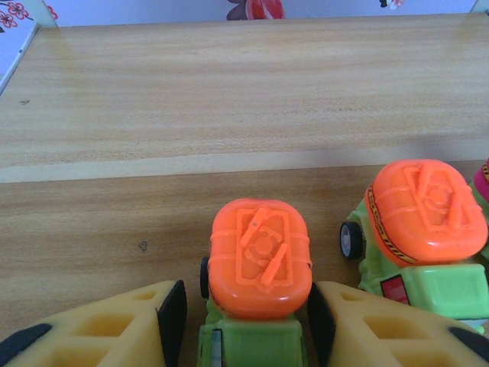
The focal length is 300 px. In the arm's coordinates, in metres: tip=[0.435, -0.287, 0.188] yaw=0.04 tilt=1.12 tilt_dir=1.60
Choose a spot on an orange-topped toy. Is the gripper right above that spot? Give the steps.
Orange-topped toy: at (260, 274)
Spot straight below the gripper: (247, 277)
Offset right in the image ≈ 0.003 m
Offset up in the image ≈ -0.008 m
Image right, in the arm's axes = (cos(yaw), sin(yaw)) = (cos(0.04), sin(0.04)) = (0.999, 0.040)
Image up, in the arm's axes = (-sin(yaw), cos(yaw)) = (-0.040, 0.999)
Move = offset right · image right + offset up · image up = 0.003 · (0.999, 0.040) + (-0.008) · (-0.040, 0.999) = (0.003, -0.008) m
Goal = tip + move = (0.435, -0.287) + (0.003, -0.008) = (0.438, -0.295) m
Distance to move = √(0.003² + (-0.008)²) = 0.009 m
Lined up (within 0.02 m)? 0.009 < 0.02, so yes
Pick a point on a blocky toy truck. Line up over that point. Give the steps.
Blocky toy truck: at (418, 218)
Spot straight below the gripper: (247, 277)
Offset right in the image ≈ 0.042 m
Offset up in the image ≈ 0.006 m
Image right, in the arm's axes = (cos(yaw), sin(yaw)) = (cos(0.04), sin(0.04)) = (0.999, 0.040)
Image up, in the arm's axes = (-sin(yaw), cos(yaw)) = (-0.040, 0.999)
Move = offset right · image right + offset up · image up = 0.042 · (0.999, 0.040) + 0.006 · (-0.040, 0.999) = (0.042, 0.008) m
Goal = tip + move = (0.435, -0.287) + (0.042, 0.008) = (0.477, -0.279) m
Distance to move = √(0.042² + 0.008²) = 0.043 m
Lined up already (within 0.02 m)? 0.043 ≥ 0.02, so no
